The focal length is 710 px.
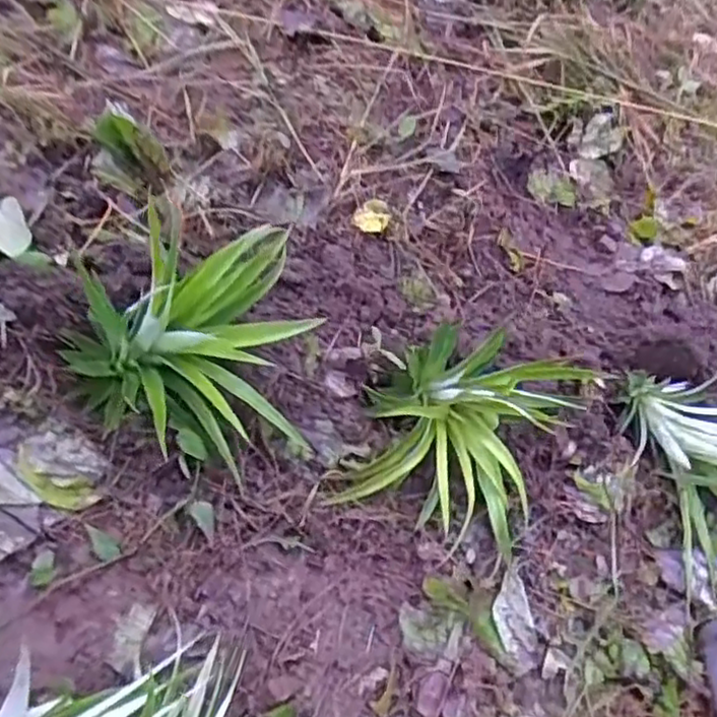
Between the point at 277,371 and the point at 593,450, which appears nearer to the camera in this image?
the point at 277,371

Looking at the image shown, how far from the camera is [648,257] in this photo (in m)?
1.514

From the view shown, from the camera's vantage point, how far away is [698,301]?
4.887 feet

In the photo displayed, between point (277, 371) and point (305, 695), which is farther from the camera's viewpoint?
point (277, 371)

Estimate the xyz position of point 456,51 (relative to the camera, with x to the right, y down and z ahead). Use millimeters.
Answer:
(205, -643, 1486)

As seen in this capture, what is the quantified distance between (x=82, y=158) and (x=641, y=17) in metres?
1.397

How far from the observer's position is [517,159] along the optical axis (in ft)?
4.727

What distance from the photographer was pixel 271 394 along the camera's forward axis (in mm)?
986

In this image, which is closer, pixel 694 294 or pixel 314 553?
pixel 314 553

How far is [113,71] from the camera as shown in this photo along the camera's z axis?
1.246 meters

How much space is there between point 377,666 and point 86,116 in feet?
3.048

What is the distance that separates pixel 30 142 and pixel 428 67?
787mm

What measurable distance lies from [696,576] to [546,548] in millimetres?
268

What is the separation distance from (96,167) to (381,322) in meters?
0.517

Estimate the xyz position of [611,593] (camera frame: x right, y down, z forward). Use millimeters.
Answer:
(396, 368, 1097)

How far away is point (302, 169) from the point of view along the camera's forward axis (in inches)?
48.37

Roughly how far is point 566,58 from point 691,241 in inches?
19.38

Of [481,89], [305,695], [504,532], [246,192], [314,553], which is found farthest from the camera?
[481,89]

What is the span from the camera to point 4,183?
3.543 feet

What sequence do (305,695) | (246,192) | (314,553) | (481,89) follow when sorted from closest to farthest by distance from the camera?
(305,695) < (314,553) < (246,192) < (481,89)

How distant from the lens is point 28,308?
3.195ft

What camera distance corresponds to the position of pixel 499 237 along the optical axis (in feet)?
4.460

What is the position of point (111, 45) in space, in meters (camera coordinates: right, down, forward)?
(-0.437, -0.554, 1.260)
